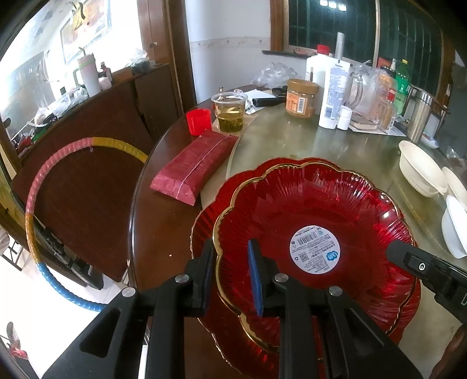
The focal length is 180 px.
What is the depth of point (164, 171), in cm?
26.2
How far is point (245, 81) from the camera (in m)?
1.377
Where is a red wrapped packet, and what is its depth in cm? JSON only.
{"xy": [195, 166], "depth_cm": 26.5}
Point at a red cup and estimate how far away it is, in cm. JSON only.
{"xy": [198, 121], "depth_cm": 34.5}
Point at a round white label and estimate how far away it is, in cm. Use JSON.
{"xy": [315, 249], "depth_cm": 12.9}
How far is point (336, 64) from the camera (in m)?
0.225
